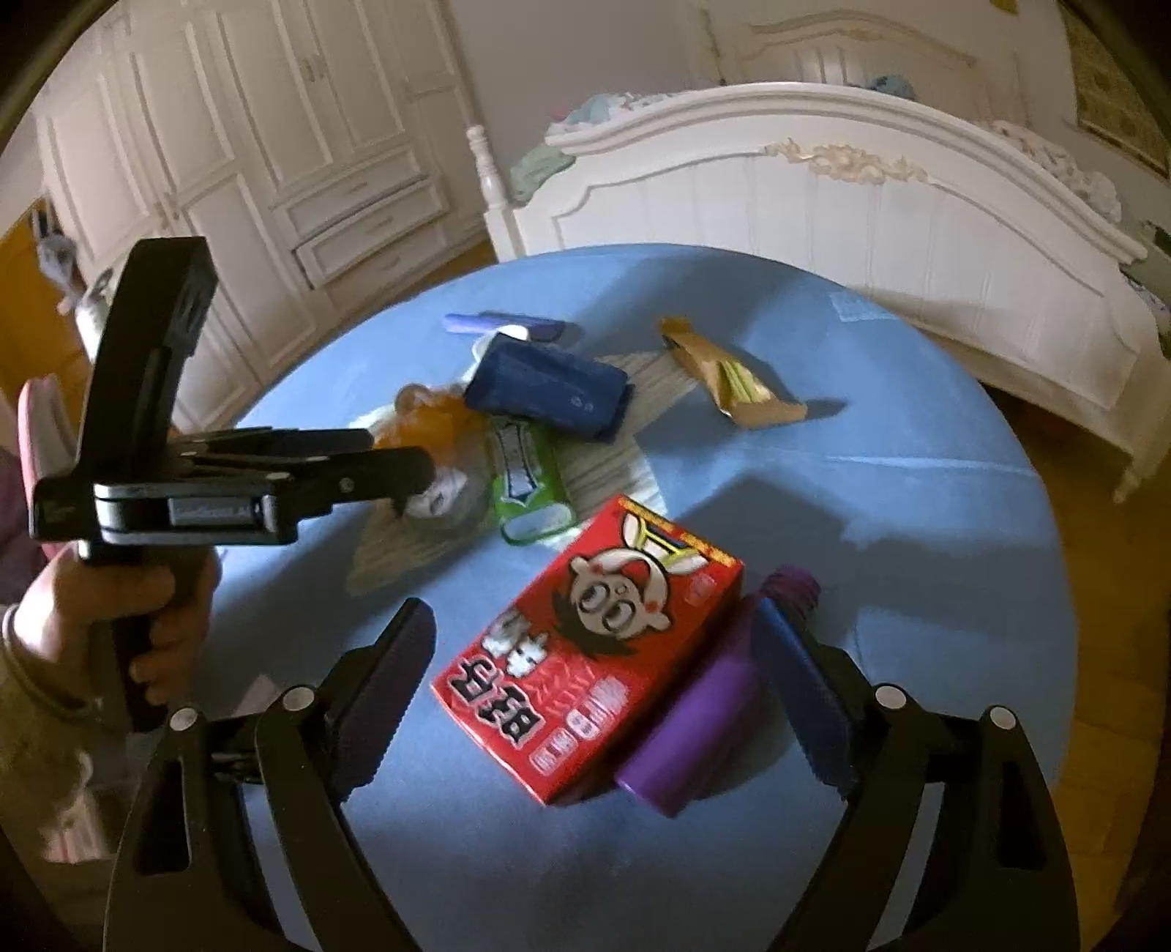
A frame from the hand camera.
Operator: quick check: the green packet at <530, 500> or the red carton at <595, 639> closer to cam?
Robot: the red carton
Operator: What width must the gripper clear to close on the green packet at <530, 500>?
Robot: about 2.8 cm
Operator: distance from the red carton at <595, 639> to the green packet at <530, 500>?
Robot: about 7.2 cm
